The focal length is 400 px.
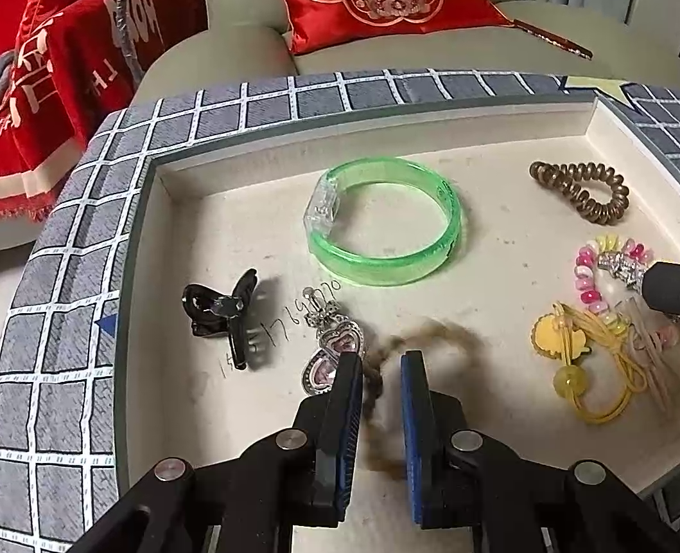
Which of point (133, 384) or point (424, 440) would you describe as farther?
point (133, 384)

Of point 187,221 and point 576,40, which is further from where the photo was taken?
point 576,40

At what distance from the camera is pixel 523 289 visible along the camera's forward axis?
166mm

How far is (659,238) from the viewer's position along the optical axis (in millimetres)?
178

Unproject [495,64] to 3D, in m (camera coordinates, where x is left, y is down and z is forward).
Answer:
(-0.223, -0.313, 0.492)

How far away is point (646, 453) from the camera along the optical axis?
11.5 cm

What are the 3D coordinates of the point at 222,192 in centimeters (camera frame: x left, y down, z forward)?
(6.8, -4.7, 21.8)

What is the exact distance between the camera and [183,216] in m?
0.211

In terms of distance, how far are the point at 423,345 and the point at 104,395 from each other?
14.8cm

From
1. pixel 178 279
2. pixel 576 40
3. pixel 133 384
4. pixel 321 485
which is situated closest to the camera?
pixel 321 485

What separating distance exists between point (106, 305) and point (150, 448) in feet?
0.307

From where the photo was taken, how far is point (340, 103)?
0.920 feet

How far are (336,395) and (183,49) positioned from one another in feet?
2.043

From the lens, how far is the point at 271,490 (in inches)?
2.60

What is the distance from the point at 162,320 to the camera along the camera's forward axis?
0.168 meters

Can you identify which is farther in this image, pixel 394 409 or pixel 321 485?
pixel 394 409

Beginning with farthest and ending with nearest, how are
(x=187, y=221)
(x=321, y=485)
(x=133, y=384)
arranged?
(x=187, y=221) > (x=133, y=384) > (x=321, y=485)

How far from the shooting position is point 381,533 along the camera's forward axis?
0.381ft

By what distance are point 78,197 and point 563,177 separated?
31.6 cm

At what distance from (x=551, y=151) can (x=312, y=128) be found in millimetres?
155

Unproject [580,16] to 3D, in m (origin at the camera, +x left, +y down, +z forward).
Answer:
(-0.501, -0.561, 0.597)

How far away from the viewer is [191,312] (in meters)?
0.148

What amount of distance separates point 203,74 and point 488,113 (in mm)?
399
